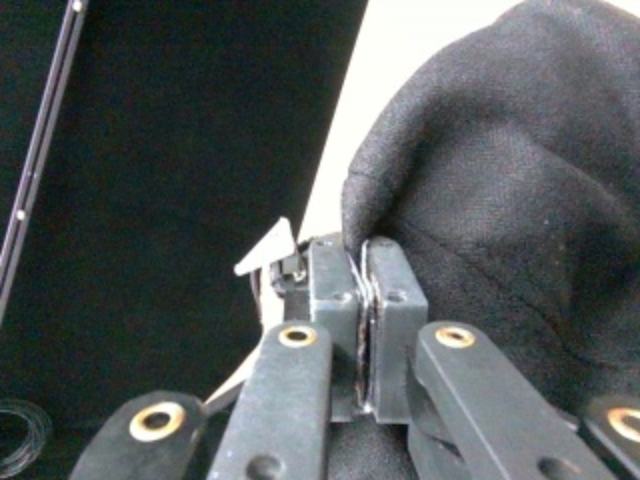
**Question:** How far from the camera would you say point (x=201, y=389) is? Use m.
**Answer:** 1.52 m

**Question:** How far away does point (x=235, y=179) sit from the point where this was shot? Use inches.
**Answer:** 55 in

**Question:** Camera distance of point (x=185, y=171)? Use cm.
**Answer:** 131 cm

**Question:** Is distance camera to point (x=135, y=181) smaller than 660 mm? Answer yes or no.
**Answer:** no

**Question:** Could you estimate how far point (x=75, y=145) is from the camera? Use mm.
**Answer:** 1147 mm

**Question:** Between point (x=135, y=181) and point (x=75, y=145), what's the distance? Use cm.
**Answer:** 18 cm

